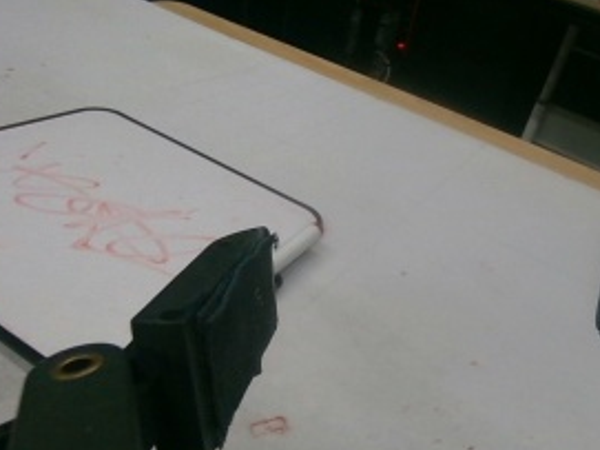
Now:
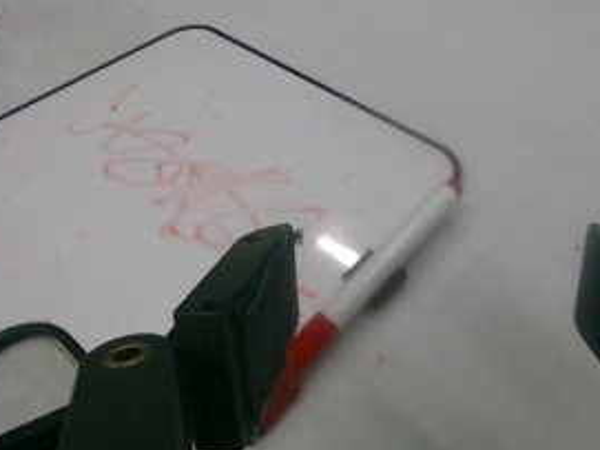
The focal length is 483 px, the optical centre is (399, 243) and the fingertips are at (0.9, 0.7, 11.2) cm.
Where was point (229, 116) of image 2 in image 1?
[135, 172]
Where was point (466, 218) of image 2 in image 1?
[323, 251]
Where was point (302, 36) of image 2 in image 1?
[198, 127]
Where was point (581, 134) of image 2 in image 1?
[406, 208]
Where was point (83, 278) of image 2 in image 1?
out of view
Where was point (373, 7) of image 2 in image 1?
[256, 116]
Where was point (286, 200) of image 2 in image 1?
[186, 231]
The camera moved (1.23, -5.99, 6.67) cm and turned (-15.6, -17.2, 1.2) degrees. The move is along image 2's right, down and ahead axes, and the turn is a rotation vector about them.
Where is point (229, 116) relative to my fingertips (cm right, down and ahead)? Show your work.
In image 1: (135, 172)
Lens distortion: small
Corrected for the turn = (135, 172) rotated by (15.6, 17.2, -1.2) degrees = (287, 48)
Disparity in y = 48 - 116 = -68 px
Pixels from centre = 48 - 243 = -195 px
Depth = (focal length * move down - pixels from centre * move ahead) / disparity = (483 * (-5.99) - (-195) * 6.67) / (-68) = (-2893.17 - (-1300.65)) / (-68) = -1592.52 / (-68) = 23.4 cm
Right of the camera = (x - centre x) * depth / focal length = (229 - 399) * 23.4 / 483 = -8.2 cm
Down from the camera = (y - centre y) * depth / focal length = (116 - 243) * 23.4 / 483 = -6.2 cm
Offset = (right, down, depth) - fingertips = (-8.2, -6.2, 23.4) - (0.9, 0.7, 11.2) = (-9.1, -6.9, 12.2) cm
Between the fingers? no
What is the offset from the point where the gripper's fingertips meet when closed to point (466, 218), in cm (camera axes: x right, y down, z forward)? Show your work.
In image 1: (323, 251)
Lens distortion: small
Corrected for the turn = (323, 251) rotated by (15.6, 17.2, -1.2) degrees = (469, 116)
Disparity in y = 116 - 218 = -102 px
Pixels from centre = 116 - 243 = -127 px
Depth = (focal length * move down - pixels from centre * move ahead) / disparity = (483 * (-5.99) - (-127) * 6.67) / (-102) = (-2893.17 - (-847.09)) / (-102) = -2046.08 / (-102) = 20.1 cm
Right of the camera = (x - centre x) * depth / focal length = (466 - 399) * 20.1 / 483 = 2.8 cm
Down from the camera = (y - centre y) * depth / focal length = (218 - 243) * 20.1 / 483 = -1.0 cm
Offset = (right, down, depth) - fingertips = (2.8, -1.0, 20.1) - (0.9, 0.7, 11.2) = (1.9, -1.7, 8.9) cm
Between the fingers? no
